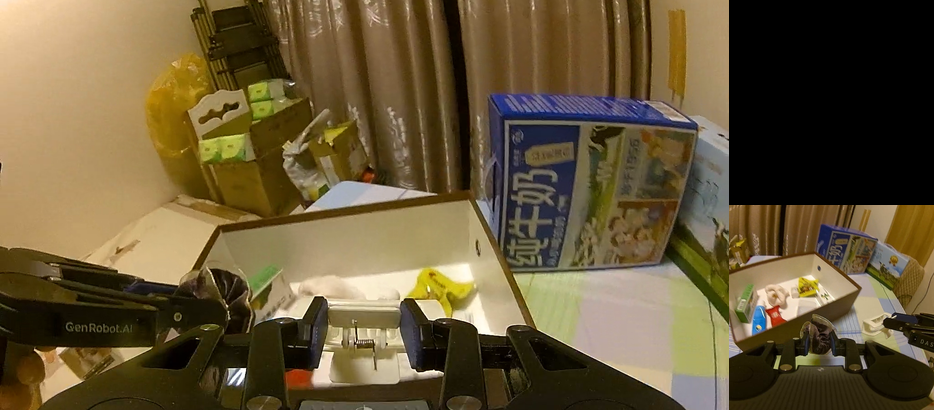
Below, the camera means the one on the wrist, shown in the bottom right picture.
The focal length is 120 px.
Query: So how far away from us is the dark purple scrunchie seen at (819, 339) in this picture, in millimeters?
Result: Roughly 140mm
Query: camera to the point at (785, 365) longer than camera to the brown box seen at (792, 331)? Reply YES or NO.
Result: NO
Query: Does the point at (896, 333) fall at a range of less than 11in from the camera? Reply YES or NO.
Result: NO
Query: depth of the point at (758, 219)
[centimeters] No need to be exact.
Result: Roughly 93cm
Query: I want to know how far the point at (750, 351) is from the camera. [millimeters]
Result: Roughly 68mm
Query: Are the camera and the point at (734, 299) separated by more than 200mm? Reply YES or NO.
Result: YES
